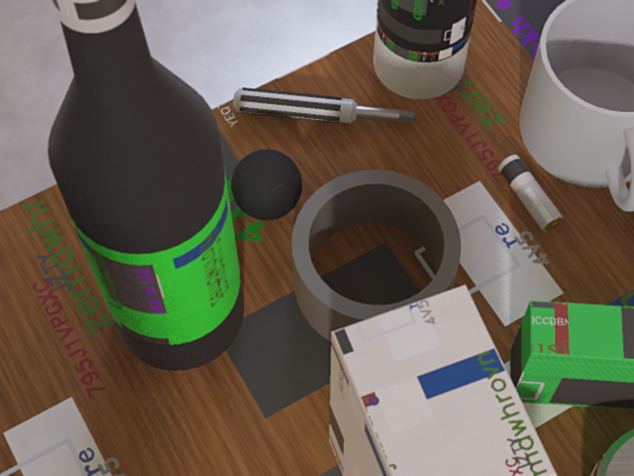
depth from camera for the ball at (x=266, y=184)
1. 31.8 centimetres 2. 66.8 centimetres
-> 2
In this picture, how far from the camera is the battery at (x=530, y=192)?
1. 69.5 centimetres 2. 119.9 centimetres
-> 1
The spot at pixel (x=196, y=296) — depth?
1. 124.2 centimetres 2. 58.1 centimetres
-> 2
How far from the camera would you say the screwdriver at (x=312, y=107) is?
1. 47.6 centimetres 2. 72.3 centimetres
-> 2
How much distance separates the camera from the spot at pixel (x=542, y=46)?
1. 66.4 centimetres 2. 115.3 centimetres
-> 1
Give me the range from the camera to the spot at pixel (x=595, y=460).
1. 63.4 centimetres 2. 39.8 centimetres
-> 1
Give the 3D distance separating the spot at pixel (x=196, y=296) and the battery at (x=530, y=192).
1. 84.8 centimetres 2. 22.9 centimetres 3. 44.1 centimetres
-> 2
Verify: the spot at pixel (x=617, y=453) has smaller depth from the camera than the spot at pixel (x=188, y=74).
1. Yes 2. No
-> 1
